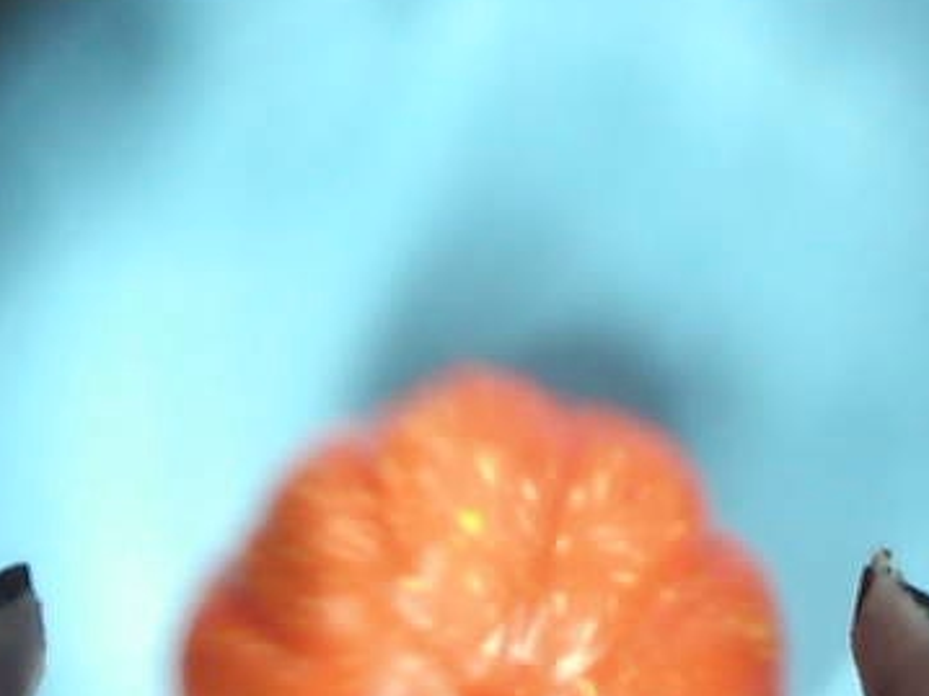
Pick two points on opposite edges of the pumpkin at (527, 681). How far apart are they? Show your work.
Actual size ≈ 7.1 cm
Edge pixels: (185, 681), (780, 681)
Apparent size = 780 - 185 = 595 px
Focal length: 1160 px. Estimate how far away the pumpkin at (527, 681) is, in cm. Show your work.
Depth = focal length * actual size / apparent size = 1160 * 7.1 / 595 = 13.8 cm
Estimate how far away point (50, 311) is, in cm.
18.9
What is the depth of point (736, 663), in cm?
13.5
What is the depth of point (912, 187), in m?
0.18
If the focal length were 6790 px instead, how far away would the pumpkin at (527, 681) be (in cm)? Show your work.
Depth = focal length * actual size / apparent size = 6790 * 7.1 / 595 = 81.0 cm
